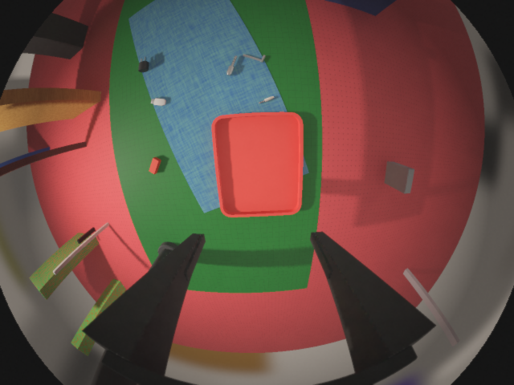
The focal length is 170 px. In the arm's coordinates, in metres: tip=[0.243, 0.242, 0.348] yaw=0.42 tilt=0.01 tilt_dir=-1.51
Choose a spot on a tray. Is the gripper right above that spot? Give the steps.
Tray: at (259, 163)
Spot straight below the gripper: (256, 158)
Gap right in the image ≈ 0.004 m
Gap up in the image ≈ -0.011 m
Image right, in the arm's axes = (cos(yaw), sin(yaw)) = (cos(0.42), sin(0.42)) = (0.913, 0.408)
Image up, in the arm's axes = (-sin(yaw), cos(yaw)) = (-0.408, 0.913)
Move = gap right · image right + gap up · image up = 0.004 · (0.913, 0.408) + (-0.011) · (-0.408, 0.913) = (0.008, -0.008) m
Goal = tip + move = (0.243, 0.242) + (0.008, -0.008) = (0.251, 0.234) m
Length of the move = √(0.008² + (-0.008)²) = 0.011 m
Lined up (within 0.02 m)? 0.011 < 0.02, so yes
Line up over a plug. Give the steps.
Plug: at (231, 66)
Spot straight below the gripper: (256, 158)
Gap right in the image ≈ -0.052 m
Gap up in the image ≈ 0.214 m
Image right, in the arm's axes = (cos(yaw), sin(yaw)) = (cos(0.42), sin(0.42)) = (0.913, 0.408)
Image up, in the arm's axes = (-sin(yaw), cos(yaw)) = (-0.408, 0.913)
Move = gap right · image right + gap up · image up = -0.052 · (0.913, 0.408) + 0.214 · (-0.408, 0.913) = (-0.135, 0.174) m
Goal = tip + move = (0.243, 0.242) + (-0.135, 0.174) = (0.108, 0.416) m
Length of the move = √((-0.135)² + 0.174²) = 0.220 m
Already lined up (within 0.02 m)? 0.220 ≥ 0.02, so no
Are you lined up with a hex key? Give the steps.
Hex key: at (255, 58)
Spot straight below the gripper: (256, 158)
Gap right in the image ≈ 0.000 m
Gap up in the image ≈ 0.235 m
Image right, in the arm's axes = (cos(yaw), sin(yaw)) = (cos(0.42), sin(0.42)) = (0.913, 0.408)
Image up, in the arm's axes = (-sin(yaw), cos(yaw)) = (-0.408, 0.913)
Move = gap right · image right + gap up · image up = 0.000 · (0.913, 0.408) + 0.235 · (-0.408, 0.913) = (-0.096, 0.215) m
Goal = tip + move = (0.243, 0.242) + (-0.096, 0.215) = (0.147, 0.457) m
Length of the move = √((-0.096)² + 0.215²) = 0.235 m
Lined up (within 0.02 m)? 0.235 ≥ 0.02, so no
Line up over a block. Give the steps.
Block: at (155, 165)
Spot straight below the gripper: (256, 158)
Gap right in the image ≈ -0.256 m
Gap up in the image ≈ -0.003 m
Image right, in the arm's axes = (cos(yaw), sin(yaw)) = (cos(0.42), sin(0.42)) = (0.913, 0.408)
Image up, in the arm's axes = (-sin(yaw), cos(yaw)) = (-0.408, 0.913)
Move = gap right · image right + gap up · image up = -0.256 · (0.913, 0.408) + (-0.003) · (-0.408, 0.913) = (-0.233, -0.107) m
Goal = tip + move = (0.243, 0.242) + (-0.233, -0.107) = (0.010, 0.135) m
Length of the move = √((-0.233)² + (-0.107)²) = 0.256 m
Already lined up (within 0.02 m)? 0.256 ≥ 0.02, so no
